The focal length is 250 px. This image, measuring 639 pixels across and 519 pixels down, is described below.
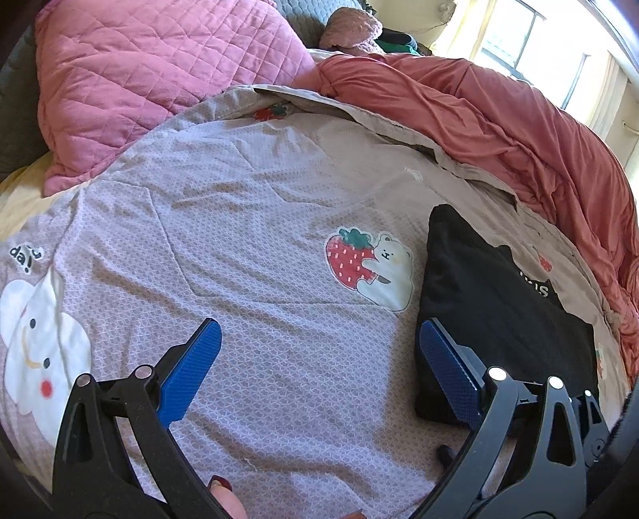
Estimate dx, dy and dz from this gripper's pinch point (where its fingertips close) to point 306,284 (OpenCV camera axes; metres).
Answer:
(-0.009, -0.012, 0.055)

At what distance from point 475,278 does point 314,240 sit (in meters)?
0.157

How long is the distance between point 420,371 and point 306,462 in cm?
9.6

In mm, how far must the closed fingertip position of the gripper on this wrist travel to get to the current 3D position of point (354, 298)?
65

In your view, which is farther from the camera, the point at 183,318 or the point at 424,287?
the point at 424,287

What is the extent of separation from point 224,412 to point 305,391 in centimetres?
4.9

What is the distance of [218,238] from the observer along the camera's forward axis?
0.191m

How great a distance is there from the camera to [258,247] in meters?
0.196

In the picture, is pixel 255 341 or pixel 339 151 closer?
pixel 255 341

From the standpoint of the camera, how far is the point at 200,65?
29.7 centimetres

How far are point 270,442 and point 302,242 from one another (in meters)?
0.158

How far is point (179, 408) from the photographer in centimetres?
6.3

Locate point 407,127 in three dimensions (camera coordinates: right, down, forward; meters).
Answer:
(0.184, -0.266, 0.438)

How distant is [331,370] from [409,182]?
0.965ft

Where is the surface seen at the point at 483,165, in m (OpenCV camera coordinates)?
(0.368, -0.200, 0.435)

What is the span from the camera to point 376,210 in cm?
26.9

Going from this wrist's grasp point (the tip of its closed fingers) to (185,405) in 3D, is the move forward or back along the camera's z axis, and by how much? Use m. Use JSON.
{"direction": "back", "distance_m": 0.063}

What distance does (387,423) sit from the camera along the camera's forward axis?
0.124 m

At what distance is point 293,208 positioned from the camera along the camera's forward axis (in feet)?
0.765

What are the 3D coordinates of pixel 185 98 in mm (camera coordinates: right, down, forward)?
(-210, -247, 289)

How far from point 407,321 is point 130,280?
21.6 cm

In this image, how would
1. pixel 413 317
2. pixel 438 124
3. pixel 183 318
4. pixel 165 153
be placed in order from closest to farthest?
pixel 183 318 < pixel 413 317 < pixel 165 153 < pixel 438 124

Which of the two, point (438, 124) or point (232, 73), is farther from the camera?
point (438, 124)

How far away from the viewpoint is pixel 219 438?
0.306ft

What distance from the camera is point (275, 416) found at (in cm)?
11.2

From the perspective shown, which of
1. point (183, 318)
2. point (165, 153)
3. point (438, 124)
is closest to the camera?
point (183, 318)

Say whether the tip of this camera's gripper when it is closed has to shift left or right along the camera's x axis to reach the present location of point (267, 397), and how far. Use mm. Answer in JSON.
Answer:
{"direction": "left", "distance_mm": 29}
